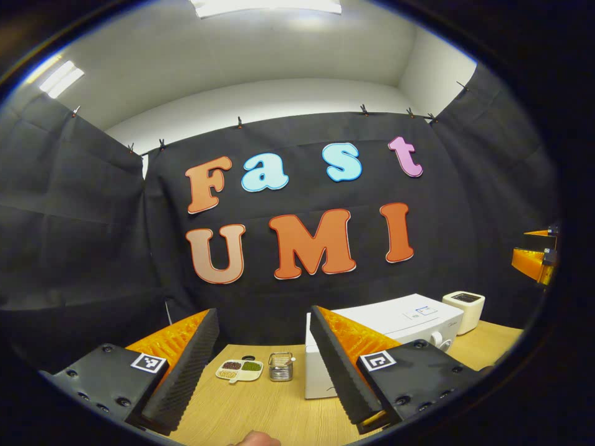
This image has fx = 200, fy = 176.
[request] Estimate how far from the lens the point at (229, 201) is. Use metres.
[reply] Around 0.916 m.
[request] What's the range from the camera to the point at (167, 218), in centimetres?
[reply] Around 91.3 cm.
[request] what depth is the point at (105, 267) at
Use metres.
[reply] Around 0.502 m.
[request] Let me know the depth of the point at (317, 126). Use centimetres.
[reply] Around 104.8 cm.
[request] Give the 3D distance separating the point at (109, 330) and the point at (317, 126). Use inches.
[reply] Around 61.4 in.
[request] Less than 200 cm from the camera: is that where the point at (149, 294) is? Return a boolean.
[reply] True
